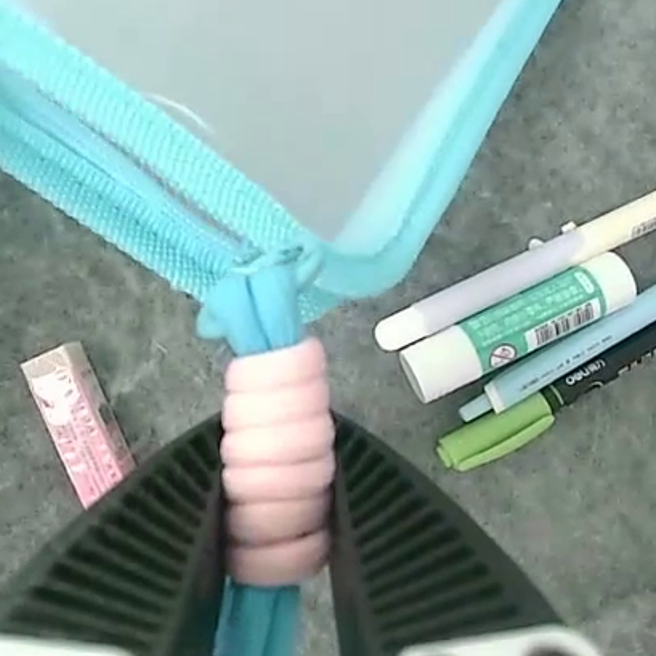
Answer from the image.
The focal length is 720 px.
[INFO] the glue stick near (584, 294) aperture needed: 2 cm
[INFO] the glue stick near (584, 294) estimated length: 9 cm
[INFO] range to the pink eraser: 23 cm
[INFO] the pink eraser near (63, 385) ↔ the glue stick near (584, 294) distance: 17 cm
